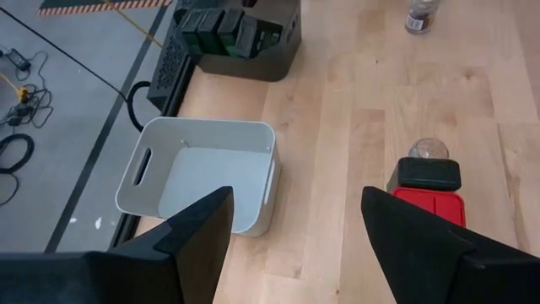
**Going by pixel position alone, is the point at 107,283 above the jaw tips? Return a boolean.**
False.

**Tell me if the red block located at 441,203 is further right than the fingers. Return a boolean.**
True

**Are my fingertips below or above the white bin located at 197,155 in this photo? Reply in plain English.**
The fingertips appear below the white bin located at 197,155 in the photo.

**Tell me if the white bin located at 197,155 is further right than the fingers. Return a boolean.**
False

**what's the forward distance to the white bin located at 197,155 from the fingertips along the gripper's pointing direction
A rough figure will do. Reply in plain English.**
In the pointing direction, the distance still to close between the jaws and the white bin located at 197,155 is 31 cm.

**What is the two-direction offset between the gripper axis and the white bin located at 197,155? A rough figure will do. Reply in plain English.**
In gripper coordinates, pointing the fingers straight at the white bin located at 197,155 calls for a shift of 13 cm left and 10 cm down.

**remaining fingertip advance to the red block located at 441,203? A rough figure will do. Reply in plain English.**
Along the gripper's pointing direction, the red block located at 441,203 lies ahead of the fingertips by 13 cm.

